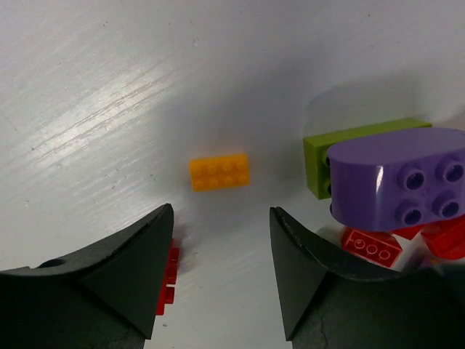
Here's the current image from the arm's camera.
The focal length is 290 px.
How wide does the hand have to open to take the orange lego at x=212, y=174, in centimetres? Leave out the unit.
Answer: 1.7
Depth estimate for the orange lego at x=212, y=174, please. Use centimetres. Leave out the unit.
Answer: 15.3
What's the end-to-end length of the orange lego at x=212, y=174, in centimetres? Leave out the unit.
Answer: 3.2
